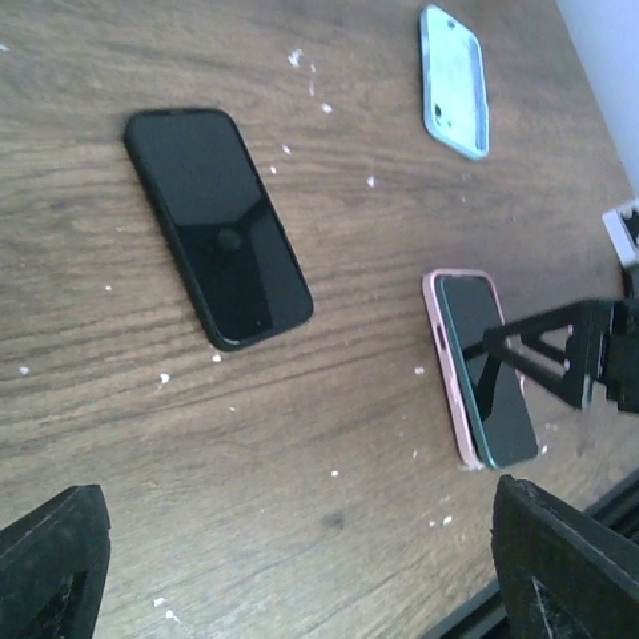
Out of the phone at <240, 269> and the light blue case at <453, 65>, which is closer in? phone
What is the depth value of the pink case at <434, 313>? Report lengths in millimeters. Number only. 398
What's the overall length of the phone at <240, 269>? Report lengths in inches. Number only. 6.0
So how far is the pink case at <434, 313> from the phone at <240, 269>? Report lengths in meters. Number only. 0.165
